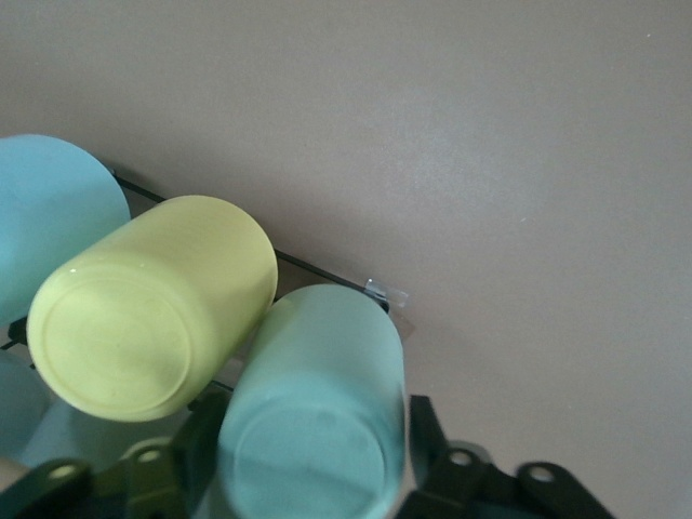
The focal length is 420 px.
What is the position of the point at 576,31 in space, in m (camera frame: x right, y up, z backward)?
(0.143, 0.144, -0.260)

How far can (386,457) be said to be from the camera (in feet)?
0.386

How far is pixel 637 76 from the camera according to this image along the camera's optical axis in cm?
26.6

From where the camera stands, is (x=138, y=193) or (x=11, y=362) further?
(x=138, y=193)

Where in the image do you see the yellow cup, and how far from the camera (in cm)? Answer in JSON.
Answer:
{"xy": [152, 308], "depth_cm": 12.5}

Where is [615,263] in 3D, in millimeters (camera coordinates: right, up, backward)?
(186, -1, -289)

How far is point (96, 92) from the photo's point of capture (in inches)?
10.39

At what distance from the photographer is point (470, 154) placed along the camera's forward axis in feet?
0.899

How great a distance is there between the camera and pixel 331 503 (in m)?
0.120

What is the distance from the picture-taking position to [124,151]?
0.271 m

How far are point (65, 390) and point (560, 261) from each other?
0.287m

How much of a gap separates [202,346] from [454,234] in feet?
0.651

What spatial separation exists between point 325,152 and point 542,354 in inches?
8.24

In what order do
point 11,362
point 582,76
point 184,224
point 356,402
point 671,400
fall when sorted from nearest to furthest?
point 356,402 → point 184,224 → point 11,362 → point 582,76 → point 671,400

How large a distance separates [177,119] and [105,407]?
0.650 feet

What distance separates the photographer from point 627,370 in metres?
0.304

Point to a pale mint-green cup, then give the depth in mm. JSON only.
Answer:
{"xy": [315, 415], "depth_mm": 115}

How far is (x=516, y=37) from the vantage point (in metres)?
0.261

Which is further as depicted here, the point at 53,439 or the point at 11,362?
the point at 11,362
